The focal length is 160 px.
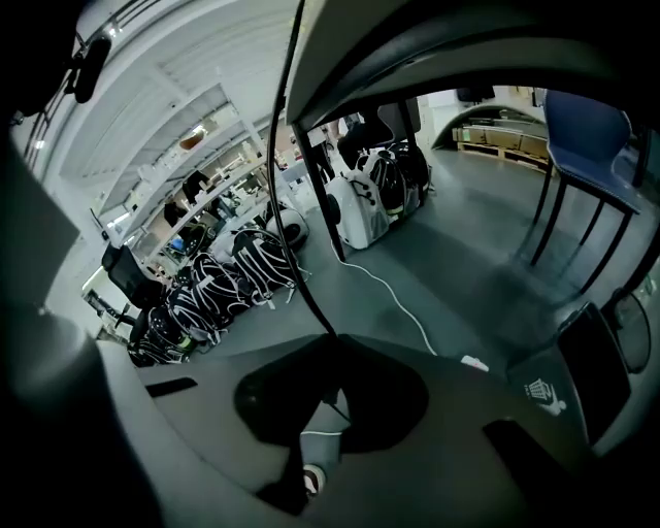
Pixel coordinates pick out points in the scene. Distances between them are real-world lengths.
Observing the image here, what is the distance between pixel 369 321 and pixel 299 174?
2198 millimetres

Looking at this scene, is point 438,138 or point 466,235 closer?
point 466,235

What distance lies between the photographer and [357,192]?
73.8 cm

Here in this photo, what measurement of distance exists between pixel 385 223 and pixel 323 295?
529 mm

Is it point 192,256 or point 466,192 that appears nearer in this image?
point 466,192

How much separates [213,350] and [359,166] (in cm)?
153.4

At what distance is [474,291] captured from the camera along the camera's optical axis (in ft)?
1.592

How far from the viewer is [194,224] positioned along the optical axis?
1367 mm

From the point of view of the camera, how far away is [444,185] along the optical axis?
3.378 ft

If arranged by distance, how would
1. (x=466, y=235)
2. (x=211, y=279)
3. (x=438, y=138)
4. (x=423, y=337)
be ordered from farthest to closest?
(x=438, y=138) → (x=211, y=279) → (x=466, y=235) → (x=423, y=337)

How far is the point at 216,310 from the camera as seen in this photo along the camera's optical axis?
0.913 metres

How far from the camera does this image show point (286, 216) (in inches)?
40.02

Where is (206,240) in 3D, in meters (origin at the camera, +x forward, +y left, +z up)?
(1.358, 1.337, 0.205)

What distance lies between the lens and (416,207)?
0.922m

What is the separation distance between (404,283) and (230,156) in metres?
6.901

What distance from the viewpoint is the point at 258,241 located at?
808mm

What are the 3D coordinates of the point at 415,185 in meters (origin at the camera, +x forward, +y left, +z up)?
(0.824, -0.482, 0.452)

